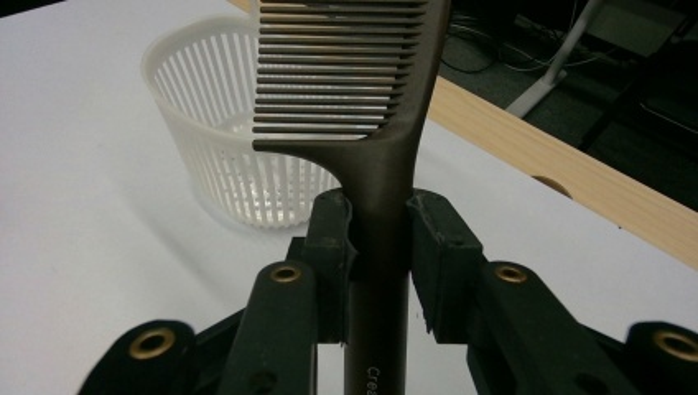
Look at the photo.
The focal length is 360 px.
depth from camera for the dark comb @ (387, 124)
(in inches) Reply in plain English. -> Somewhere near 3.1 inches.
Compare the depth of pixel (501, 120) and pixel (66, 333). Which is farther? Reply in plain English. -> Pixel (501, 120) is the more distant one.
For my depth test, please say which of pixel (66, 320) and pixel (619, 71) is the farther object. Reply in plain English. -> Pixel (619, 71) is further.
